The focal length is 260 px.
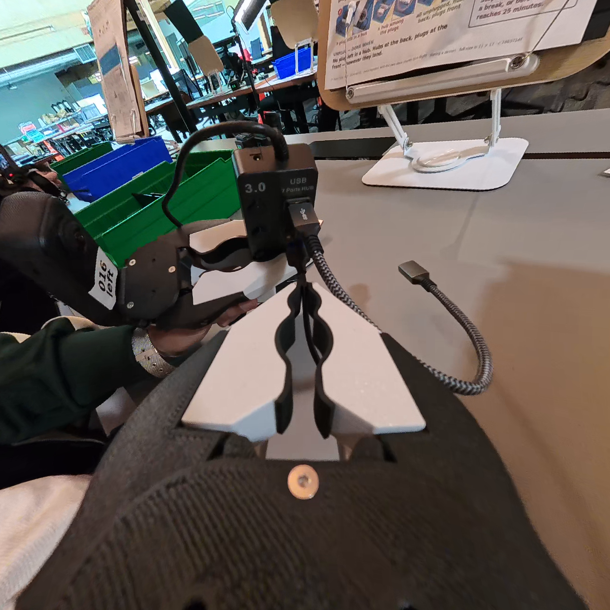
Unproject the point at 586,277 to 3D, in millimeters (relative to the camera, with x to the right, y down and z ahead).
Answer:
(258, -25, 234)

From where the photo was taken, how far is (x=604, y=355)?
19.1cm

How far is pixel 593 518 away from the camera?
14.1 centimetres

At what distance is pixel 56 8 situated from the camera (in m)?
4.271

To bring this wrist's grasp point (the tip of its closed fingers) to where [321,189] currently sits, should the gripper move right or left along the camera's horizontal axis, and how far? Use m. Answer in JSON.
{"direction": "right", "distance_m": 0.034}

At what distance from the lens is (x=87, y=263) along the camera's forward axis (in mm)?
170

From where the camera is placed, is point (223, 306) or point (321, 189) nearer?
point (223, 306)

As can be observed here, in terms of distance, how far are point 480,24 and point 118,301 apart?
431 mm

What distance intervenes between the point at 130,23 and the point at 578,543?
7.048m

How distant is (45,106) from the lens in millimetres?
4614

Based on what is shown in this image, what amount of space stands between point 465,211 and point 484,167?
0.366 ft

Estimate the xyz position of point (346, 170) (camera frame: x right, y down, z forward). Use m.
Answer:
(0.086, -0.279, 0.531)

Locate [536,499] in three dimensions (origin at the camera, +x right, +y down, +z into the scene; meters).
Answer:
(0.137, 0.115, 0.152)

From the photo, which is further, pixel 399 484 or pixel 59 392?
pixel 59 392

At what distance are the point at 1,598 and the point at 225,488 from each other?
0.246m

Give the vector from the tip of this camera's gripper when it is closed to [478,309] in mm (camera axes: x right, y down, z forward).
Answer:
(165, 19, 91)

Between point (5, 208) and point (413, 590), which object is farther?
point (5, 208)

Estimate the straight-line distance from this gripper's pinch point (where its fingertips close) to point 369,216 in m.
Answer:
0.293

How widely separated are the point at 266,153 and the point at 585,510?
26.8cm

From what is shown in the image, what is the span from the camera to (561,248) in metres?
0.263

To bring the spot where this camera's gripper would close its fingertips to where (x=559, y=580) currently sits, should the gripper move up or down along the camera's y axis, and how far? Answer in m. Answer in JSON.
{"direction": "down", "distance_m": 0.060}

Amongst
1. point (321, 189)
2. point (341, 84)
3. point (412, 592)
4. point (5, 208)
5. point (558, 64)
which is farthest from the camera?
point (321, 189)

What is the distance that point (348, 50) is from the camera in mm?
347

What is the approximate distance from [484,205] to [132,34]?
24.628ft

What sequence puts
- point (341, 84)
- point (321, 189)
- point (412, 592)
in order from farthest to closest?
point (321, 189) → point (341, 84) → point (412, 592)

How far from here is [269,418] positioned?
6.9cm

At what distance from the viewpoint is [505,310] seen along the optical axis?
0.236 metres
